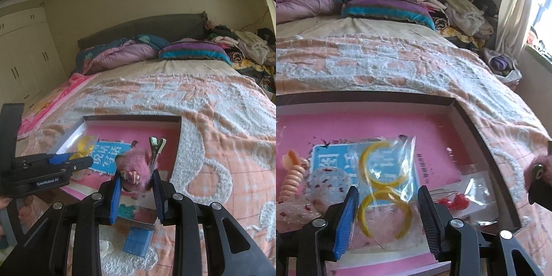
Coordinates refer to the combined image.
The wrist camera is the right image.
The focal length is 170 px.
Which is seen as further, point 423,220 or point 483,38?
point 483,38

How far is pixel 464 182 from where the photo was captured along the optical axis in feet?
0.622

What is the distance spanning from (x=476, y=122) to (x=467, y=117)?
0.204ft

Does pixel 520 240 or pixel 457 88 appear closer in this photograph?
pixel 520 240

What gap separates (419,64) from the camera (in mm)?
439

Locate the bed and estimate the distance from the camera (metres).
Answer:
(360,65), 0.351 metres

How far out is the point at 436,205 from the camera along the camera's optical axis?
0.093 m

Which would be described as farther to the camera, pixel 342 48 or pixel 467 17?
pixel 467 17

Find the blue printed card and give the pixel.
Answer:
(322, 159)

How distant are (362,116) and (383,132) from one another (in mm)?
41

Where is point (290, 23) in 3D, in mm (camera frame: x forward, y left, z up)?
(642, 697, 722)

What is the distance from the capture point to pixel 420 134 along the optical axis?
0.809ft

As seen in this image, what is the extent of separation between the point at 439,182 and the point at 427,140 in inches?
2.62

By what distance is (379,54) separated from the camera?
1.394 feet

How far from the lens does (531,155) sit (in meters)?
0.314

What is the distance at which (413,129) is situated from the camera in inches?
9.83

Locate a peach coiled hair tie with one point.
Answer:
(292, 181)

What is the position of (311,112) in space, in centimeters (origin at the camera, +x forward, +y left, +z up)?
(21.2, 14.6, 3.9)

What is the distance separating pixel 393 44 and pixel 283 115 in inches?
17.44

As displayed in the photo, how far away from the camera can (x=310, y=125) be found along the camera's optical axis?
0.202 m
